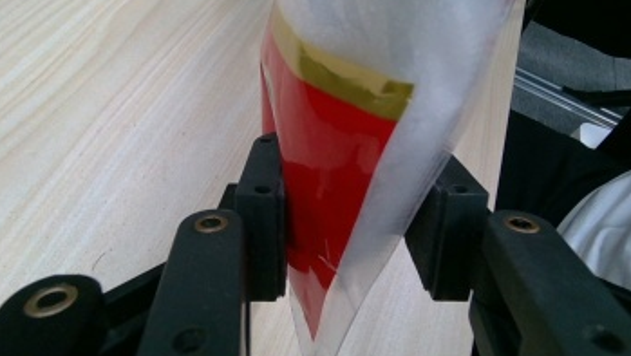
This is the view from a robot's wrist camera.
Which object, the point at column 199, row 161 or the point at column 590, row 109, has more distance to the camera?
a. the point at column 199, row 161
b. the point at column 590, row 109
b. the point at column 590, row 109
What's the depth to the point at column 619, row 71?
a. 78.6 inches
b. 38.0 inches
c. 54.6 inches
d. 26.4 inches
c. 54.6 inches
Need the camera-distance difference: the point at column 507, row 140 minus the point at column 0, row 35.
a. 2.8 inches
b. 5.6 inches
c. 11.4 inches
b. 5.6 inches
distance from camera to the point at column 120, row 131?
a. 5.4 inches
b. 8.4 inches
b. 8.4 inches
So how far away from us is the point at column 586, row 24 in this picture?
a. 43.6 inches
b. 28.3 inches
a. 43.6 inches
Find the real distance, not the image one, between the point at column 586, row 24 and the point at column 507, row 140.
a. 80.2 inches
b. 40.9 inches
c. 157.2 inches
b. 40.9 inches
